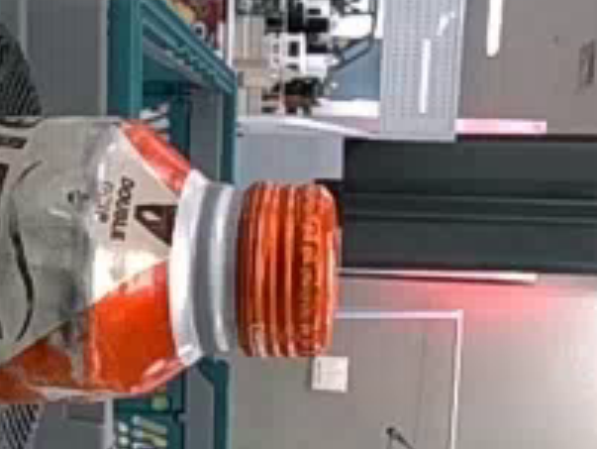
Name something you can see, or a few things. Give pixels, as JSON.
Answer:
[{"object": "orange bottle", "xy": [90, 263]}]

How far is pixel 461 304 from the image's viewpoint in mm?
2271

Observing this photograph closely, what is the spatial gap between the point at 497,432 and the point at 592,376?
38.2 cm

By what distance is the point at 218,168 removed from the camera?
0.569 metres

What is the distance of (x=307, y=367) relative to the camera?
2.314 metres

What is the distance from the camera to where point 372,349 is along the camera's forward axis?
2.293 m

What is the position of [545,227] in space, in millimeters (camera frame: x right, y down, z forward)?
(576, 9, 1533)

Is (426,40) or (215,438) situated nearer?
(215,438)

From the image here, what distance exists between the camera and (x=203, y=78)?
0.494 m

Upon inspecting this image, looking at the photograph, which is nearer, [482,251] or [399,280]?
[482,251]

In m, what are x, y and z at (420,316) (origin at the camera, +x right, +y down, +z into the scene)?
(0.416, 0.319, 2.221)

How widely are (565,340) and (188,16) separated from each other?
1.645 m

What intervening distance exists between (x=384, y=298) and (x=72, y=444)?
205.2 cm

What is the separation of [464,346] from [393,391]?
29.7 centimetres

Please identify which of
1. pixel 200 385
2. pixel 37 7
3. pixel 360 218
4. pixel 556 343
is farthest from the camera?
pixel 556 343

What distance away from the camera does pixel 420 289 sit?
2.282 metres

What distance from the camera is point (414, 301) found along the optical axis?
2.285 m

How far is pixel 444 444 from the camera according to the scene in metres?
2.281
